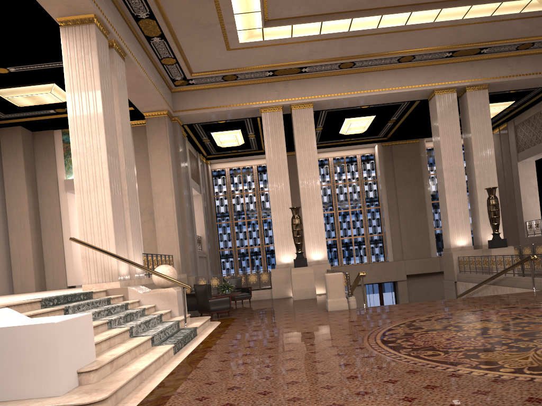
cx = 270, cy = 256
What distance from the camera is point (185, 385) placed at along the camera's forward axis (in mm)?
4757

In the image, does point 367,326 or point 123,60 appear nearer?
point 367,326

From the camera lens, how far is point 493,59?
15216 mm

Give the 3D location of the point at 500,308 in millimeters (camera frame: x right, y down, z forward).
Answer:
(3974, 902, 8077)

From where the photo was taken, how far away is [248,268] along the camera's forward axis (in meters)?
22.9

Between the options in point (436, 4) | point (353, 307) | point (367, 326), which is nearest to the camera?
point (367, 326)

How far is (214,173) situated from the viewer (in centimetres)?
2295

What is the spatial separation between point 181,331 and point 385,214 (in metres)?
16.2

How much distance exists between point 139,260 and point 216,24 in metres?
6.28

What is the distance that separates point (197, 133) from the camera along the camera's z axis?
59.9ft

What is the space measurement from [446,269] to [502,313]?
851 cm

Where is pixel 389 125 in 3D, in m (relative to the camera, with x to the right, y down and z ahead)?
(5.02, -5.56, 19.79)

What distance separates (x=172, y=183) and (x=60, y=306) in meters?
8.67

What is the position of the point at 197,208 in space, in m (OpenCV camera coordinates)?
(-3.20, -2.09, 20.35)

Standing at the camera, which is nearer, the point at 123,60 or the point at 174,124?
the point at 123,60

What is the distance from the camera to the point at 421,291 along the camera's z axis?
2231 cm

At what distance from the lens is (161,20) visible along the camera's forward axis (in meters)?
11.2

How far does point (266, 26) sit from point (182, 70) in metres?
3.24

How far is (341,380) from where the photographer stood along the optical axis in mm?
4360

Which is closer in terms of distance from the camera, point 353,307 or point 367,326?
point 367,326

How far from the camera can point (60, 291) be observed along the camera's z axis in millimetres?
12455

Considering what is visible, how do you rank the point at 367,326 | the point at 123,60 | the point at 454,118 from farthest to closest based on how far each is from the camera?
the point at 454,118
the point at 123,60
the point at 367,326

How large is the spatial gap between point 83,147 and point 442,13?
981 cm
